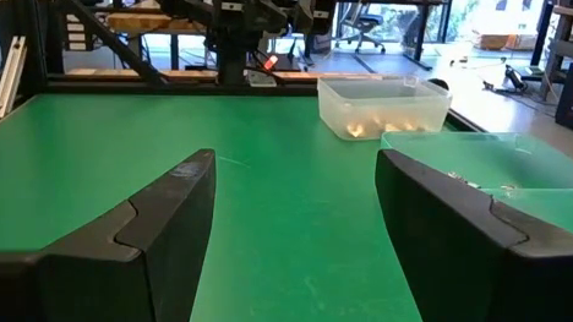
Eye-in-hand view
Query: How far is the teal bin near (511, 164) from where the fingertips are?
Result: From the fingertips, the distance to the teal bin comes to 17.7 inches.
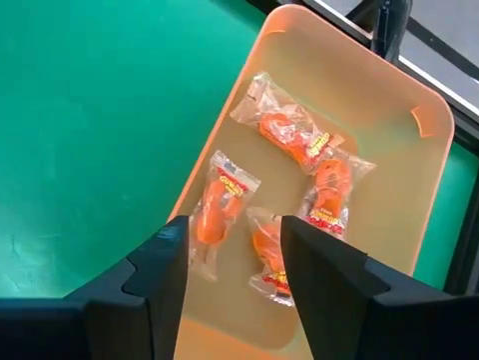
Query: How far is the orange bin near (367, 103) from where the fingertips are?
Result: From the fingertips, the distance to the orange bin comes to 6.3 inches.
